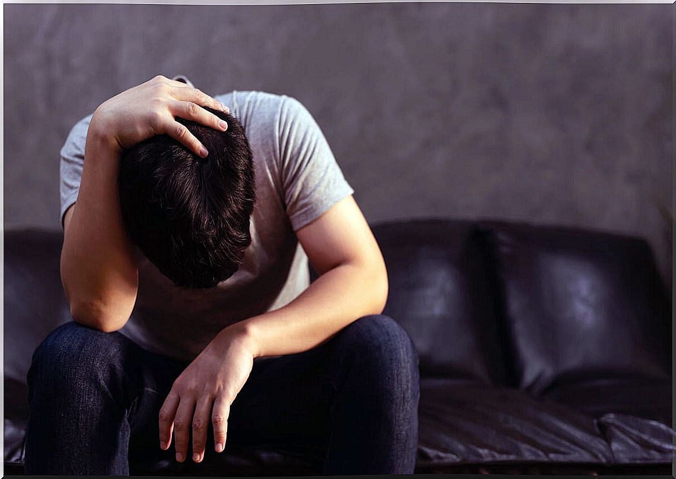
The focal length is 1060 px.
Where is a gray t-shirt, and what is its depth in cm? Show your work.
Position in the image: (272, 227)
Endpoints: (144, 347), (316, 124)
Size in pixels = √((316 − 144)² + (347 − 124)²) = 282 px
Physical size ≈ 52.8 cm
Distance from the camera = focal length × physical size ÷ size in pixels = 1060 × 52.8 ÷ 282 = 198.5 cm
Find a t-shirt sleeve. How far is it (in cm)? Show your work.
Position in the image: (307, 166)
Endpoints: (293, 99), (316, 218)
Size in pixels = √((316 − 293)² + (218 − 99)²) = 121 px
Physical size ≈ 22.4 cm
Distance from the camera = focal length × physical size ÷ size in pixels = 1060 × 22.4 ÷ 121 = 196.2 cm
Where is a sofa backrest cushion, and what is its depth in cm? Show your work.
Position in the image: (580, 304)
Endpoints: (481, 227), (671, 363)
Size in pixels = √((671 − 481)² + (363 − 227)²) = 234 px
Physical size ≈ 56.2 cm
Distance from the camera = focal length × physical size ÷ size in pixels = 1060 × 56.2 ÷ 234 = 254.6 cm
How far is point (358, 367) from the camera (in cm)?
179.2
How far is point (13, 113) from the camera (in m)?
2.15
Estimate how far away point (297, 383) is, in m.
1.90
